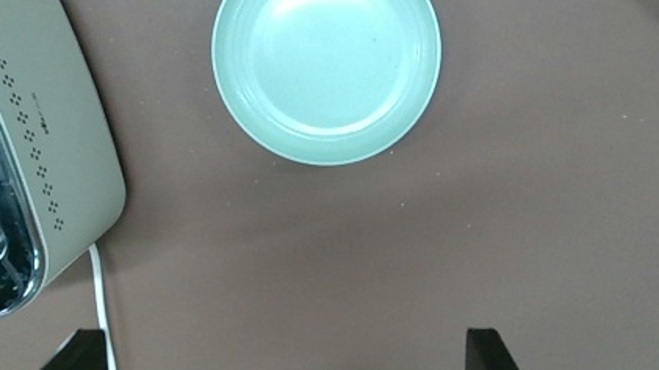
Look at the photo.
[request] Pushing the toaster from its right side in the image, would it travel toward the edge or the middle of the photo?
Options: the edge | the middle
[reply] the edge
[request] If the toaster slid a bit rightward in the camera's view, would the room between it and the gripper become larger or smaller?
Options: smaller | larger
[reply] smaller
